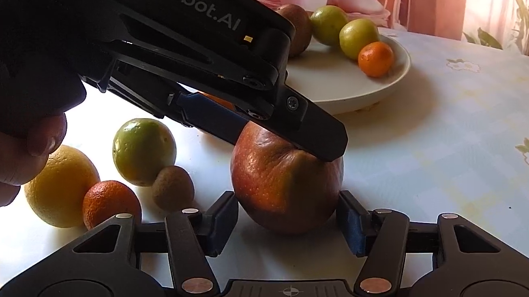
> Tell me the distance from the viewpoint to the lemon at (54,194). Give it in millimetres. A rough figure will do. Reply in plain English.
Looks like 133 millimeters.
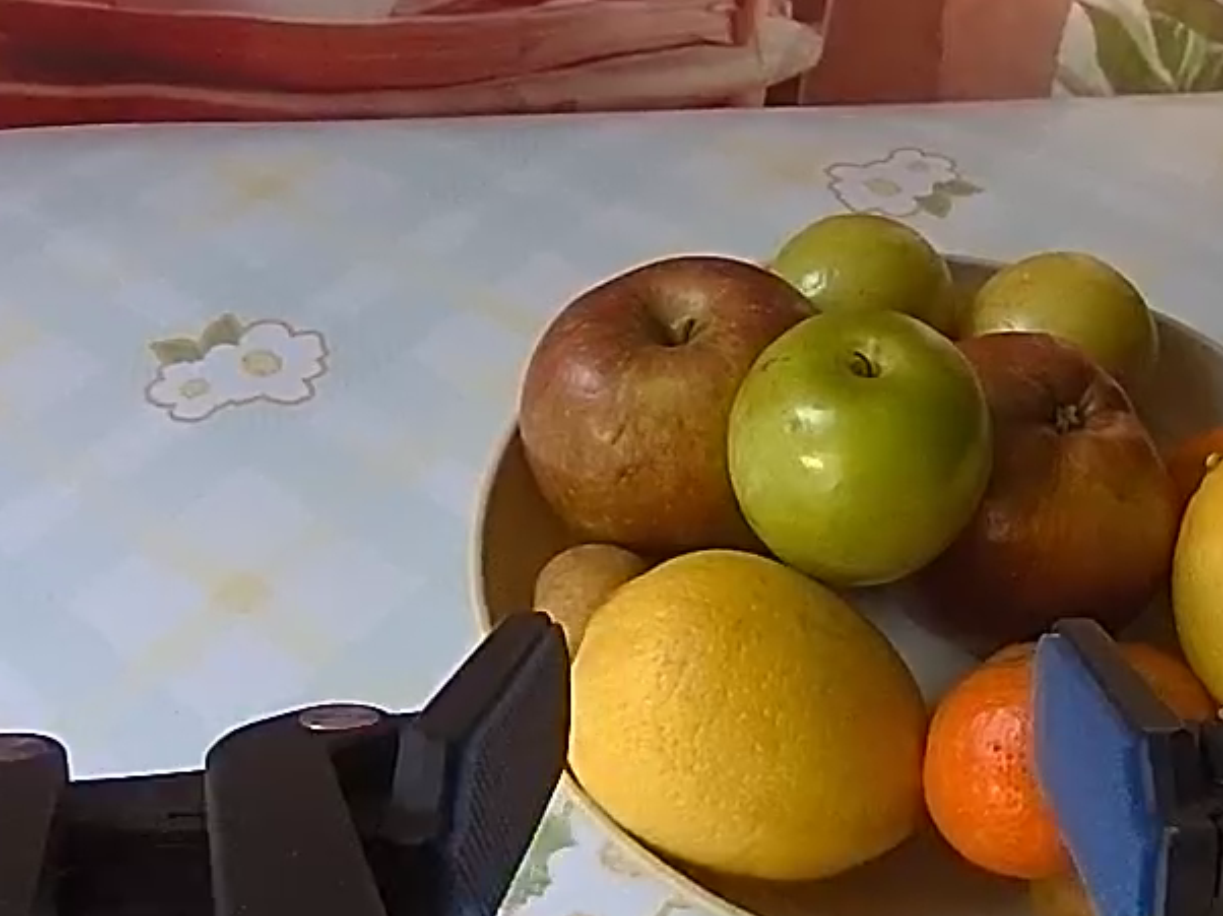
> Tell me the distance from the viewpoint to the green apple at (862,433). Give it in millimetres. A rough figure will do. Reply in plain English.
Looks like 244 millimeters.
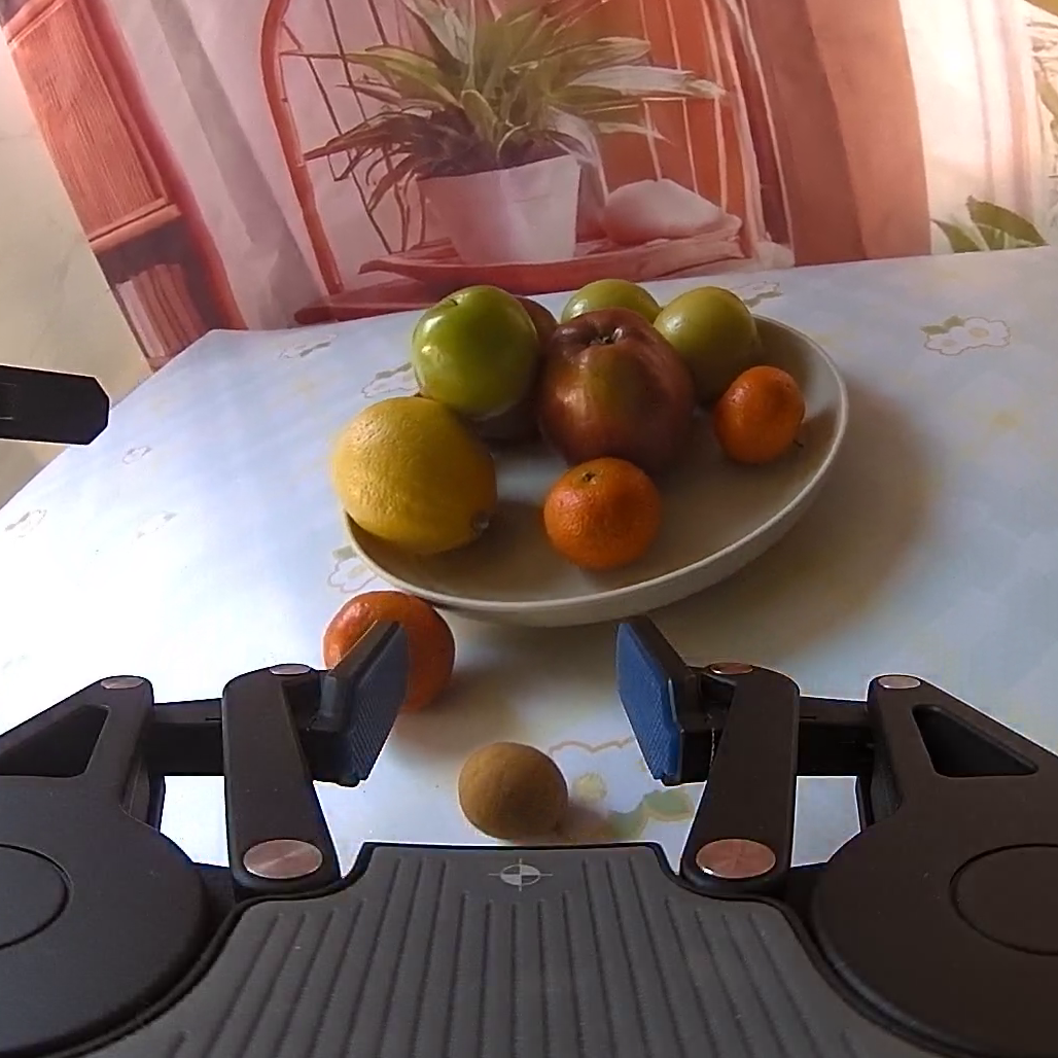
> Tell me the distance from the viewpoint to the orange at (600,513). Give it in millimetres. A rough figure will do. Reply in plain English.
Looks like 236 millimeters.
